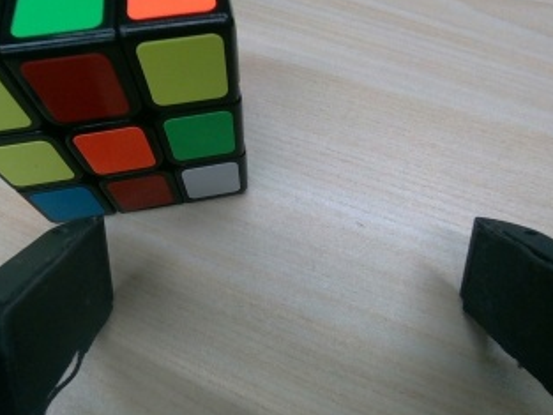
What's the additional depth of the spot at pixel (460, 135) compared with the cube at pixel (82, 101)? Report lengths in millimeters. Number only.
58
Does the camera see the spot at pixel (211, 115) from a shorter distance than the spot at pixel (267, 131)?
yes
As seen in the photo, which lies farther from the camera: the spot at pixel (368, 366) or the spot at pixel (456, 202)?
spot at pixel (456, 202)
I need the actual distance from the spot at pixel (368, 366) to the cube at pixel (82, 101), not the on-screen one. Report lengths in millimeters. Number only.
85
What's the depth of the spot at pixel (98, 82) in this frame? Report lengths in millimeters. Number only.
66
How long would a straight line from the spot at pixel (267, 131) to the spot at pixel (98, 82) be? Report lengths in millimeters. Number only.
64
